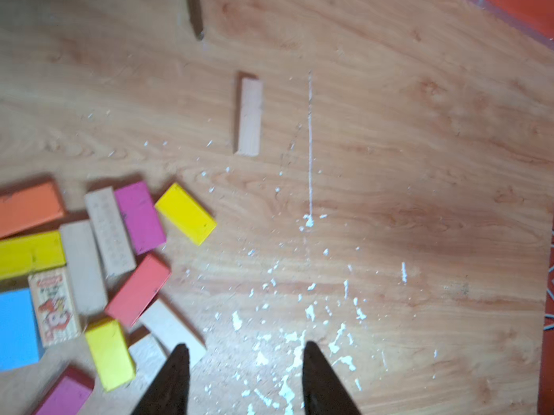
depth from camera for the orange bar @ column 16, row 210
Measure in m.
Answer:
It's roughly 0.22 m from the lens.
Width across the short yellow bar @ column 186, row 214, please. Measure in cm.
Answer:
3 cm, roughly.
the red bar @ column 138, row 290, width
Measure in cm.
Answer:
Approximately 3 cm.
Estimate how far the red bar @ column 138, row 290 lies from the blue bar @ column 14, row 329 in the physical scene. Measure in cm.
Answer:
10 cm or so.
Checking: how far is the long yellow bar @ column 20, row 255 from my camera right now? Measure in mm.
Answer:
The depth is 224 mm.
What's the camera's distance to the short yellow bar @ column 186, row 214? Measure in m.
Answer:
Somewhere near 0.27 m.
